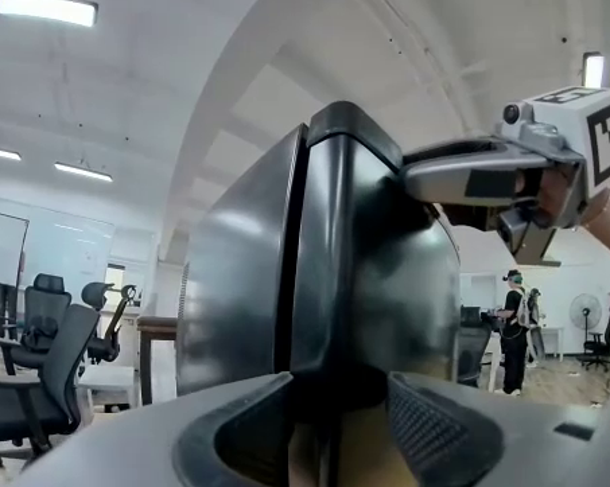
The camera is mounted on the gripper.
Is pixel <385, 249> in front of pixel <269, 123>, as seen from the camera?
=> yes
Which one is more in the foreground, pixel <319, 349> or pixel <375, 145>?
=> pixel <319, 349>
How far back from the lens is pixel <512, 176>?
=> 8.9 centimeters
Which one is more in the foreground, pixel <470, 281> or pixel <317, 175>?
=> pixel <317, 175>
